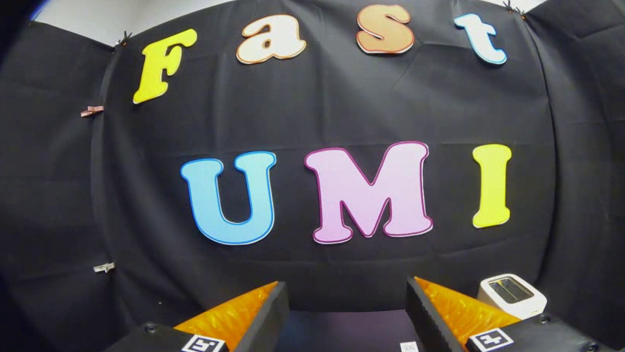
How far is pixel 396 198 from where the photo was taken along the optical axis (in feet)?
2.292

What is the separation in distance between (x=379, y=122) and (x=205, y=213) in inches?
24.99

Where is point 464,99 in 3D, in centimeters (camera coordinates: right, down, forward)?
(48.6, -29.1, 68.1)

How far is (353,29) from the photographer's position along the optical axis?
28.69 inches

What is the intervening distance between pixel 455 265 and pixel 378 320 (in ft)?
1.333

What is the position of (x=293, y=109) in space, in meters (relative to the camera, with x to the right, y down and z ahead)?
(-0.062, -0.232, 0.746)

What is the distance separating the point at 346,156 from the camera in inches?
28.24

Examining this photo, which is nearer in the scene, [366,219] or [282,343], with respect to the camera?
[282,343]

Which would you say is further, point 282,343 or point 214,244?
point 214,244

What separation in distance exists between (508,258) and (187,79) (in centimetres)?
138.3

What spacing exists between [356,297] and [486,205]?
54.3 centimetres

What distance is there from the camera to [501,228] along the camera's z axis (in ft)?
2.163

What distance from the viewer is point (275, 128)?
749 mm

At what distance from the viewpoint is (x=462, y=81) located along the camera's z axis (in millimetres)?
681

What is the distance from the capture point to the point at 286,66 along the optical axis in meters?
0.754

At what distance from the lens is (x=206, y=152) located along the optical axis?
773mm

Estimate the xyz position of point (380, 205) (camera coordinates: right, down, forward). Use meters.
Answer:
(0.195, 0.098, 0.703)

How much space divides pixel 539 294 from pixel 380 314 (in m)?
0.411

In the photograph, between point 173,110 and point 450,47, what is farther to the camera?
point 173,110

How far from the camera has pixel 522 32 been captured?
2.053 feet

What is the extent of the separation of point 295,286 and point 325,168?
1.426 ft
